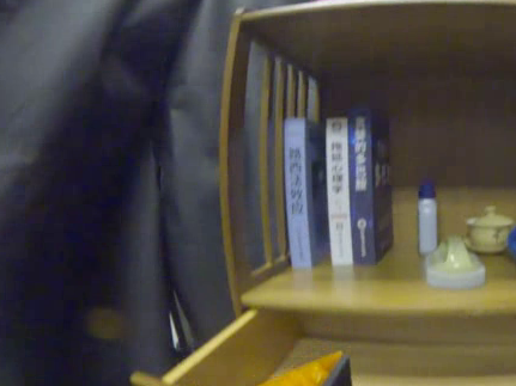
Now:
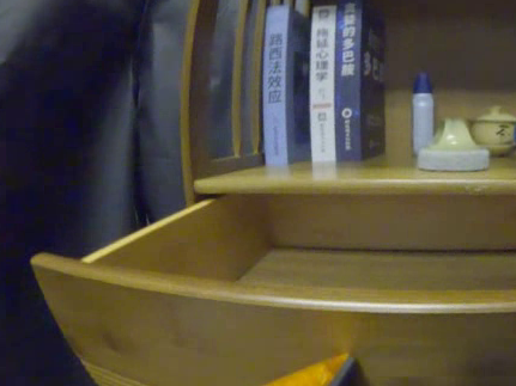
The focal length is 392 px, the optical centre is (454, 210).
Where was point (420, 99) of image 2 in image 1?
[425, 206]
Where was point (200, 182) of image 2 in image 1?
[244, 296]
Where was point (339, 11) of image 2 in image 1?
[350, 125]
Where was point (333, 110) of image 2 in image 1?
[349, 221]
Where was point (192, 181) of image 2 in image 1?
[237, 294]
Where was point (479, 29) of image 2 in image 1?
[476, 127]
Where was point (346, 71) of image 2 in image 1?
[360, 185]
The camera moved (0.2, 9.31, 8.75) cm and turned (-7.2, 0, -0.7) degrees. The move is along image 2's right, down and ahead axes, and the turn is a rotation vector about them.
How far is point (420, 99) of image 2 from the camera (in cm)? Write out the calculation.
In image 1: (425, 206)
Lens distortion: too large to triangulate
Estimated depth ~ 54.8 cm
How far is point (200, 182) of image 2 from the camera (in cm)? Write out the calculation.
In image 1: (244, 296)
Lens distortion: too large to triangulate
Estimated depth ~ 32.5 cm
